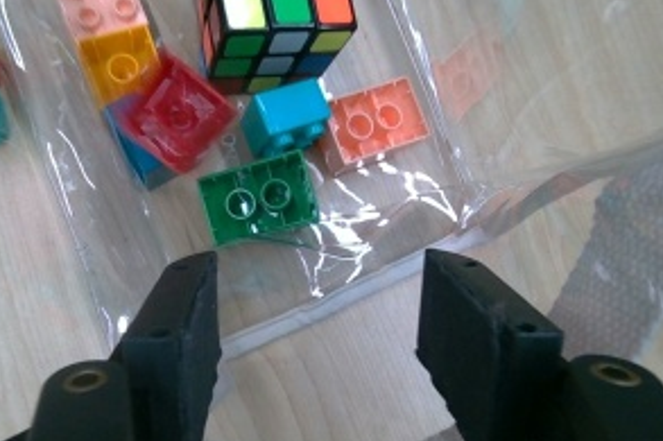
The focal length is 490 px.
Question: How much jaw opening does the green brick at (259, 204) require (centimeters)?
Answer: 3.2 centimeters

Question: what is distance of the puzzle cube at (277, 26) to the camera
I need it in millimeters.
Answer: 186 millimeters

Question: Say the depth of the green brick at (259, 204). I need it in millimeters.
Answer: 216 millimeters

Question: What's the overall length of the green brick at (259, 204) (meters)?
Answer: 0.046 meters

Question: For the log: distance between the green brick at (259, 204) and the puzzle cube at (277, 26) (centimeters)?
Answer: 7.2 centimeters

